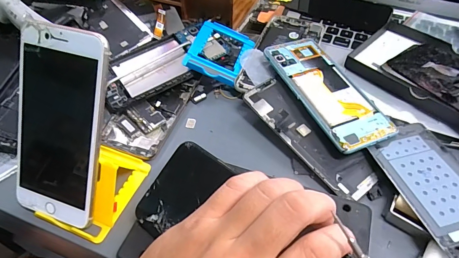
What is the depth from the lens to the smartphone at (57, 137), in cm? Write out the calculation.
Edge pixels: (70, 27), (53, 218)
Real size across the line of sight ~ 15.1 cm
Size in pixels = sqrt((70 - 53)**2 + (218 - 27)**2) = 192 px
Focal length ~ 320 px
Depth = focal length * real size / size in pixels = 320 * 15.1 / 192 = 25.2 cm
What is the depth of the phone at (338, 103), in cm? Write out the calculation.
Edge pixels: (277, 44), (373, 144)
Real size across the line of sight ~ 14.8 cm
Size in pixels = sqrt((373 - 277)**2 + (144 - 44)**2) = 139 px
Depth = focal length * real size / size in pixels = 320 * 14.8 / 139 = 34.1 cm
